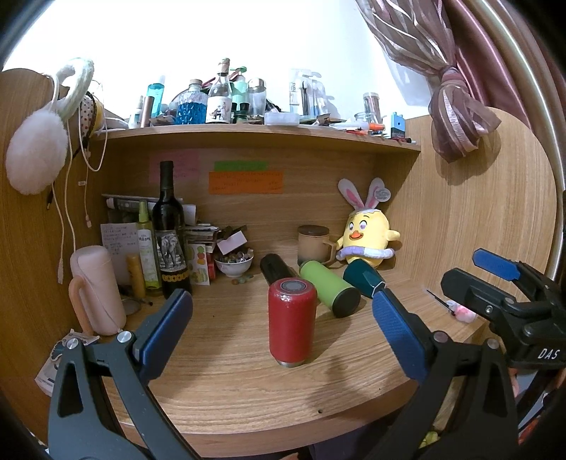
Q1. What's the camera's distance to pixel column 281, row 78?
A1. about 55.5 centimetres

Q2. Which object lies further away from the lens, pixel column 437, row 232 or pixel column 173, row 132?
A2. pixel column 437, row 232

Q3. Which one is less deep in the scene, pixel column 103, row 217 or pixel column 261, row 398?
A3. pixel column 261, row 398

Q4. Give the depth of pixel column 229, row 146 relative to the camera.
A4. about 53.0 centimetres

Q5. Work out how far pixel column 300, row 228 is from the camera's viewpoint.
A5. about 62.3 centimetres

